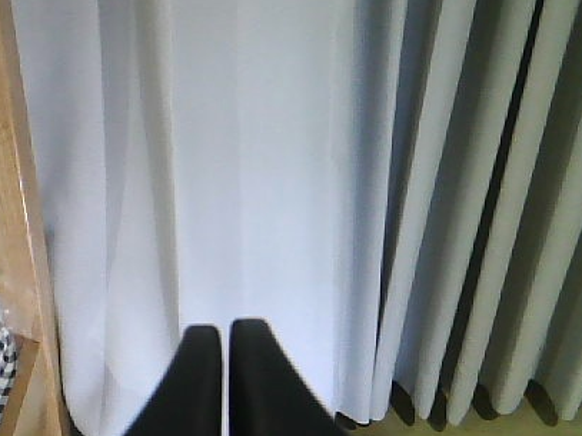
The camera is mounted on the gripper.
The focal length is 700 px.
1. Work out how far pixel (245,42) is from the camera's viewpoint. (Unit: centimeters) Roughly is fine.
86 centimeters
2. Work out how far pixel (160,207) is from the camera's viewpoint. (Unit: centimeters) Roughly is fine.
90 centimeters
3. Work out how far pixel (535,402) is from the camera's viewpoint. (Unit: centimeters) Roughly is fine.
145 centimeters
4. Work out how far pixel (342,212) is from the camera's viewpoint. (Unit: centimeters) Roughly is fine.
97 centimeters
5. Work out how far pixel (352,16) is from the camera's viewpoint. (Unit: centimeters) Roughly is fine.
86 centimeters
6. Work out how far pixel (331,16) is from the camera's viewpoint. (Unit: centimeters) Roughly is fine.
85 centimeters
